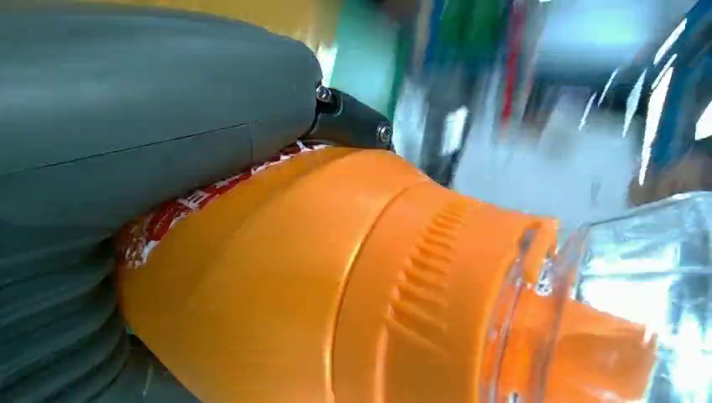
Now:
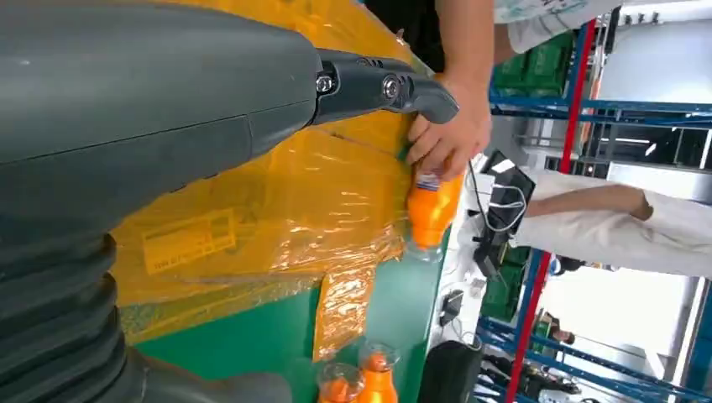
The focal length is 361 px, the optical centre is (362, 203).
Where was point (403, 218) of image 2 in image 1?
hidden
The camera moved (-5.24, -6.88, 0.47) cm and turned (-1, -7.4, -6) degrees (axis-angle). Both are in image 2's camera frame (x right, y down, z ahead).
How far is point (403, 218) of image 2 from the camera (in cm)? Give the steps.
Match in image 1: hidden, so can't triangulate
Depth ≈ 62.4 cm
